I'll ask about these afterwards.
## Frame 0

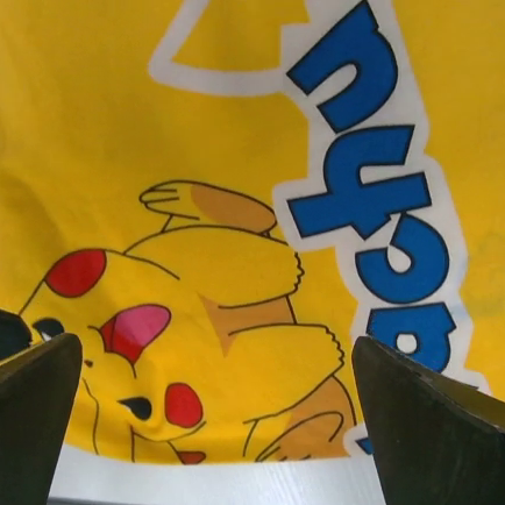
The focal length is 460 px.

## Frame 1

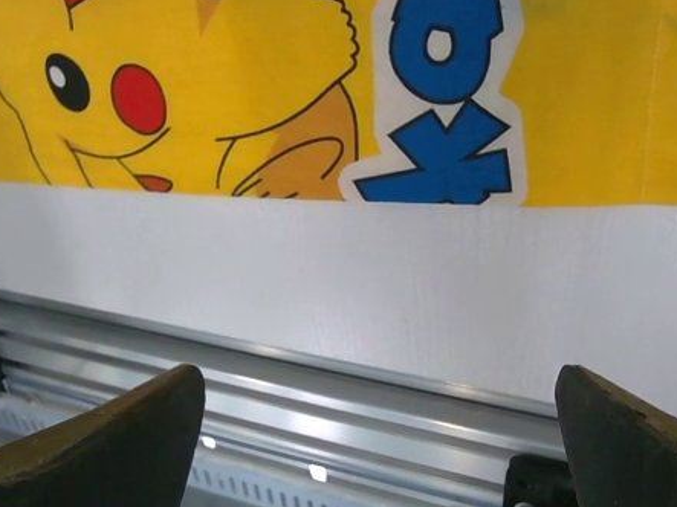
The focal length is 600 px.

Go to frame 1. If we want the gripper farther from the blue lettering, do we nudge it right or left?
left
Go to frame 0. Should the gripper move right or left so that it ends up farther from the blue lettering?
left
